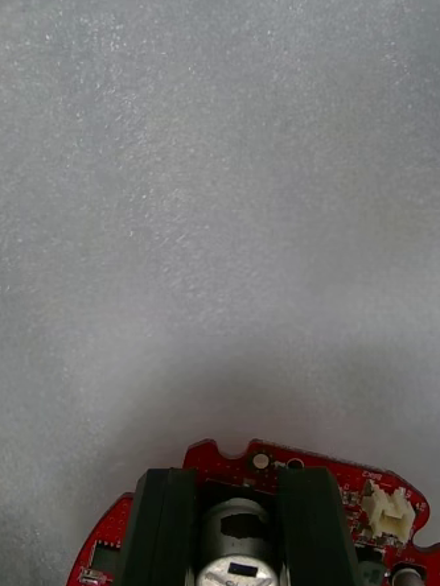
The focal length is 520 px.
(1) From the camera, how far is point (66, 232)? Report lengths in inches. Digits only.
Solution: 4.1
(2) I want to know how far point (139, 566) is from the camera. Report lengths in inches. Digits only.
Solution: 3.3
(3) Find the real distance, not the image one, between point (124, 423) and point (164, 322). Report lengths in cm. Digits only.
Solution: 2.7
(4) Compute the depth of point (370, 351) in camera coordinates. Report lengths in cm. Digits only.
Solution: 11.8
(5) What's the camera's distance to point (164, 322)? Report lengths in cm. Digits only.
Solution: 11.3
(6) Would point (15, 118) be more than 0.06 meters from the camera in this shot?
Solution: yep
